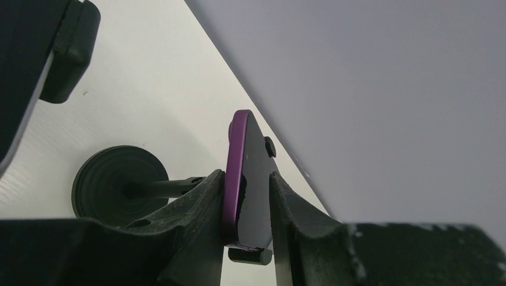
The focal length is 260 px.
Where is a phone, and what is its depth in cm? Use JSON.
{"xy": [246, 233], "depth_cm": 12.5}
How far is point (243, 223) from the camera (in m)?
0.120
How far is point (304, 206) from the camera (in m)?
0.091
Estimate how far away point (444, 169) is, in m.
0.525
